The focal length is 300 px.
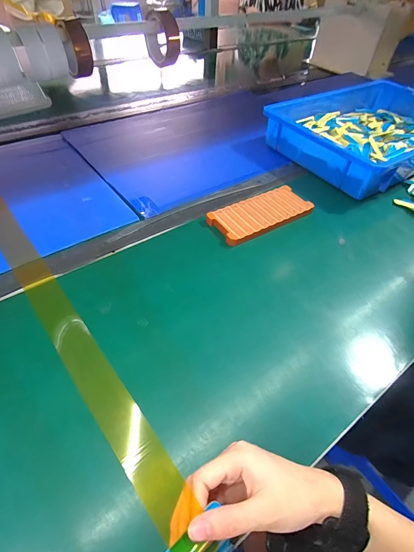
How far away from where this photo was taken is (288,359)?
34.0 centimetres

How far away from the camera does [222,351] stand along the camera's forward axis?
34.4cm

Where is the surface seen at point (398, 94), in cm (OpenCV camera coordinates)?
(50.5, -47.9, 79.0)

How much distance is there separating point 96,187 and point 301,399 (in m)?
0.482

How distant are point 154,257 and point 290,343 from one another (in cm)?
22.0

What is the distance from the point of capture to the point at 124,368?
319mm

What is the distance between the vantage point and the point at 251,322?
370 millimetres

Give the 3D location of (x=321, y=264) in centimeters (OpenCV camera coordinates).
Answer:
(16.7, -1.7, 43.7)

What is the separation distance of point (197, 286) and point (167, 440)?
0.614 feet

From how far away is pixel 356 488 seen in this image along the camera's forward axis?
233mm

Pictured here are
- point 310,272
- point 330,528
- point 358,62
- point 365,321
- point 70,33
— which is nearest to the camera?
point 330,528

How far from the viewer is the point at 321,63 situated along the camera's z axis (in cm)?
116.5

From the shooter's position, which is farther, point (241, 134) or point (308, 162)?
point (241, 134)

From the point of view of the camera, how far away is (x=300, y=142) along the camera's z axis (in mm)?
601

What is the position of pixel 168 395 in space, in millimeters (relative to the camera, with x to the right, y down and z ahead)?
(-39, 123, 307)

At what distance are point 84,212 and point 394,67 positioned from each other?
77.52 inches

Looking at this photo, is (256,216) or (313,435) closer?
(313,435)

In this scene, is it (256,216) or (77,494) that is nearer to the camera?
(77,494)

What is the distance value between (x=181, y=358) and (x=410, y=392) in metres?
0.486

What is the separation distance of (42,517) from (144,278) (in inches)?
10.15

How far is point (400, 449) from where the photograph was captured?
0.615 meters

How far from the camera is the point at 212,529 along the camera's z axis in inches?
7.59

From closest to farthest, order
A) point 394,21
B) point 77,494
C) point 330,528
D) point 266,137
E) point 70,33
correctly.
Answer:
1. point 330,528
2. point 77,494
3. point 70,33
4. point 266,137
5. point 394,21
